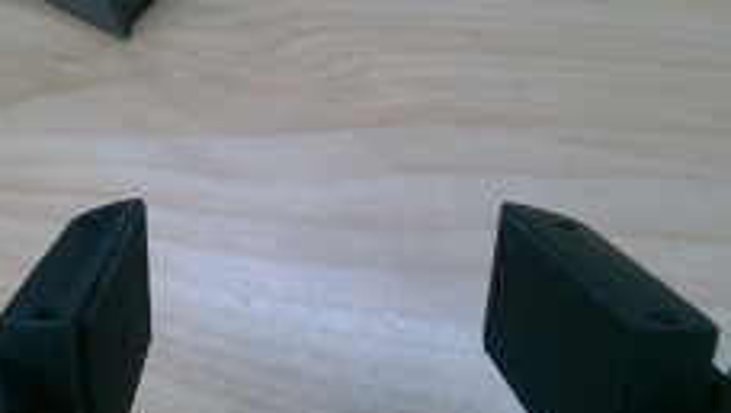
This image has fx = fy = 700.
Depth order question: does the spot at <328, 401> come after the spot at <129, 11> going away from the camera? Answer yes or no.
Answer:
no
Would you say the spot at <229, 225> lies more than 30 centimeters from where the camera is? Answer yes or no.
Answer:
no
Out of the spot at <161, 264> and the spot at <639, 56>, which one is the farther away?
Answer:
the spot at <639, 56>
How far from the camera would you say the spot at <652, 94> is?
Answer:
18.2 centimeters
If you measured straight from the spot at <652, 94> to the spot at <229, 225> with a ruler, what would you get?
Answer:
10.8 centimeters
What distance separates the spot at <142, 107> from the camera?
Answer:
19.4 centimeters
